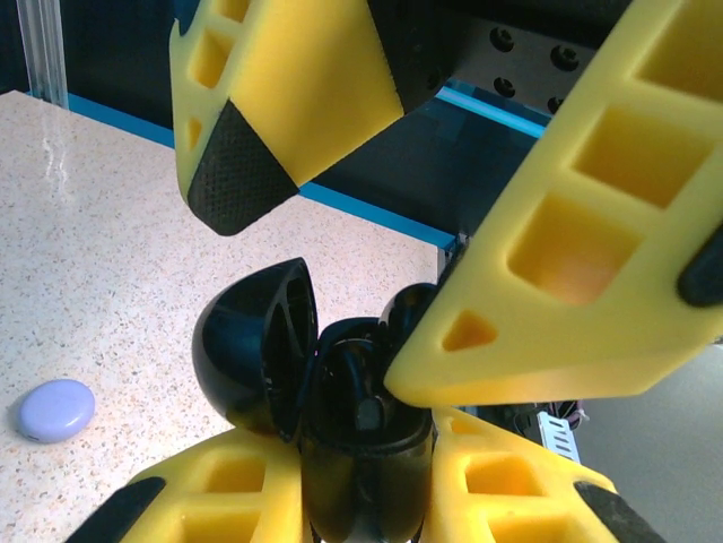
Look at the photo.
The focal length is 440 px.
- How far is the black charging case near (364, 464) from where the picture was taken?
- Around 5.8 cm.
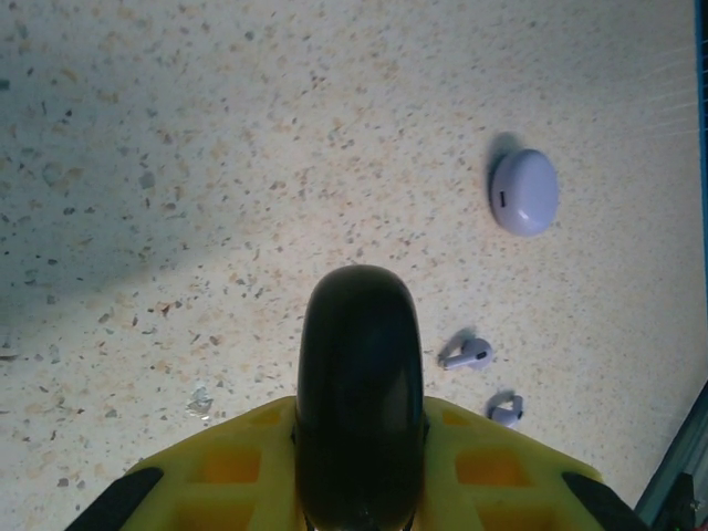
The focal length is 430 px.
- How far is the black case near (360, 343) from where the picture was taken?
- Around 6.5 cm.
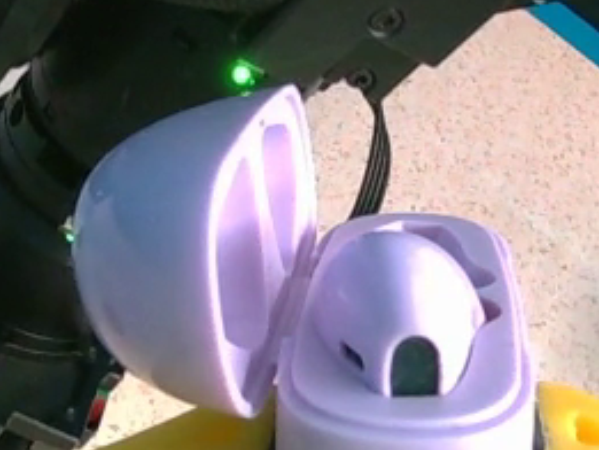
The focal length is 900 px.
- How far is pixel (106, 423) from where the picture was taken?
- Around 34.2 cm.
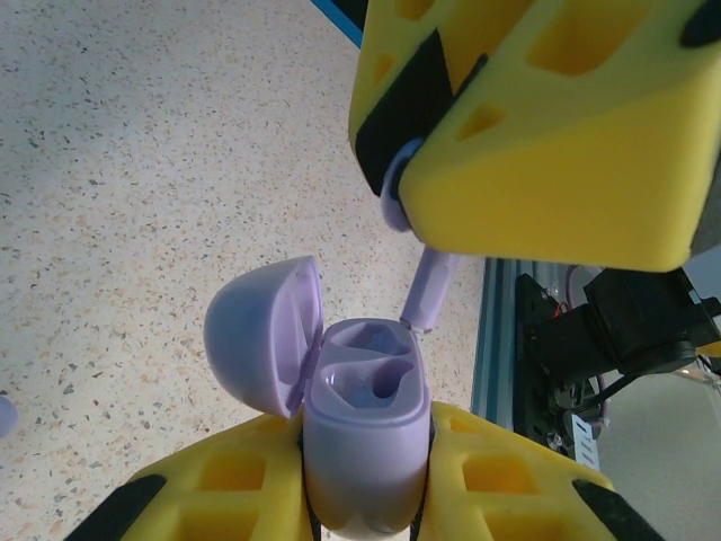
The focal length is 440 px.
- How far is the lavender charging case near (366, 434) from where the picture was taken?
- Around 6.0 cm.
